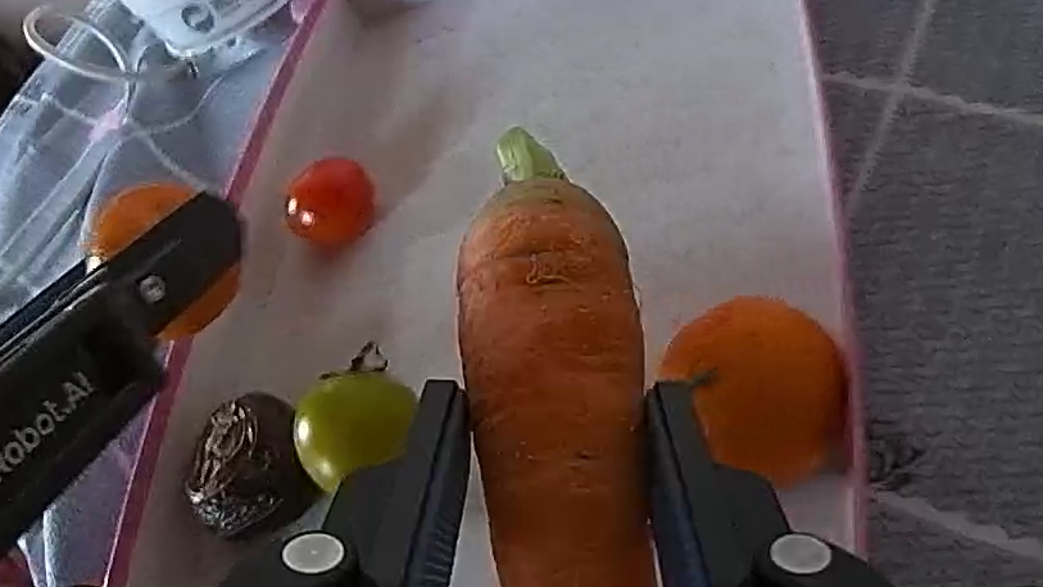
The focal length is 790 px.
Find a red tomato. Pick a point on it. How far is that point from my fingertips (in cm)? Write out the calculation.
Where the fingertips would meet: at (559, 411), depth ≈ 12.9 cm
Red tomato: at (330, 199), depth ≈ 24.7 cm
Ahead = object depth - fingertip depth = 24.7 - 12.9 = 11.8 cm
Right of the fingertips ≈ -7.3 cm
Down from the fingertips ≈ -3.5 cm
Total distance = √(ahead² + right² + down²) = √(11.8² + (-7.3)² + (-3.5)²) = 14.3 cm
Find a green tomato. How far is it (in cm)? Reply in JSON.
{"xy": [353, 428], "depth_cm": 17.8}
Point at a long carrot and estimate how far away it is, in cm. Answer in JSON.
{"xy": [565, 428], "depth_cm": 10.8}
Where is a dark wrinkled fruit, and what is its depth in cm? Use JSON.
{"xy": [244, 463], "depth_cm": 19.2}
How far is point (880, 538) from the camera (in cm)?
14.2
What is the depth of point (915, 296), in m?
0.170
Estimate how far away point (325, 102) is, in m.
0.306
